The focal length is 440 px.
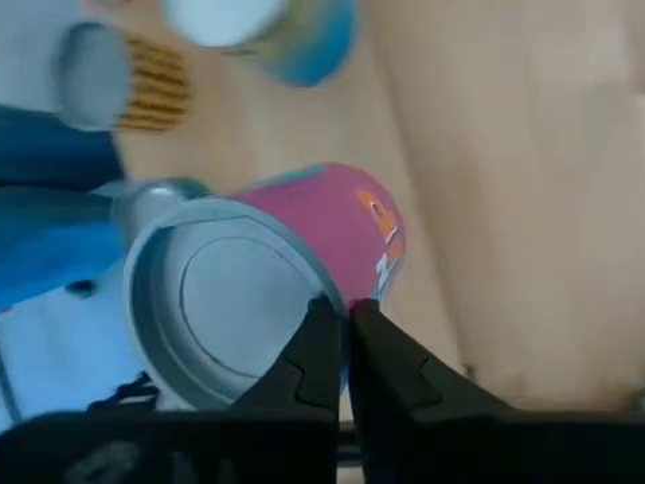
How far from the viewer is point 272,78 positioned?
275 millimetres

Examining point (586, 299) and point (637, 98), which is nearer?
point (637, 98)

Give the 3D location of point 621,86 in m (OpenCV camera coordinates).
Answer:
(0.173, -0.090, 0.254)

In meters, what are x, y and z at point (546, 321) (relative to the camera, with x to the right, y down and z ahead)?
(0.148, 0.053, 0.290)

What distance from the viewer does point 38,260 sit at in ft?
2.341

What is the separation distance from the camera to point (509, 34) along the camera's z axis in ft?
0.872

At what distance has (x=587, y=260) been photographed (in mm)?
276

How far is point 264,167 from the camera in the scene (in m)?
0.288

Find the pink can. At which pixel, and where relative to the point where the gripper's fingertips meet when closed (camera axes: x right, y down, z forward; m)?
[281,288], offset (-0.017, -0.006, 0.002)

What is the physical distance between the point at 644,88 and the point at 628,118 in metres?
0.018

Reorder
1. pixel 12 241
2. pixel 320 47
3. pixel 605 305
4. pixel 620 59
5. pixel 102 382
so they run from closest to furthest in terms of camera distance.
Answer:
pixel 320 47 → pixel 620 59 → pixel 605 305 → pixel 12 241 → pixel 102 382

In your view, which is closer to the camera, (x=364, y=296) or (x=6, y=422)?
(x=364, y=296)

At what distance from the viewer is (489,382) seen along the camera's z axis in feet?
1.016

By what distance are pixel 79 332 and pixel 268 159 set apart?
1488 millimetres

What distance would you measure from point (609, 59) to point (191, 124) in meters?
0.262

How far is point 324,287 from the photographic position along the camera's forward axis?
0.320 ft

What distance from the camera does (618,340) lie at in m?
0.279

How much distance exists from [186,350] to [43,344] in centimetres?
175.2
